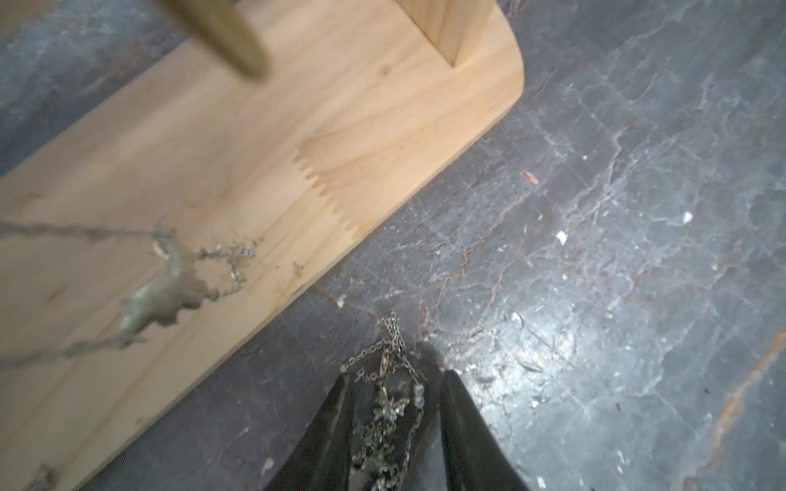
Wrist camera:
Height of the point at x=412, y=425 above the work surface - 0.000 m
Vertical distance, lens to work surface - 0.104 m
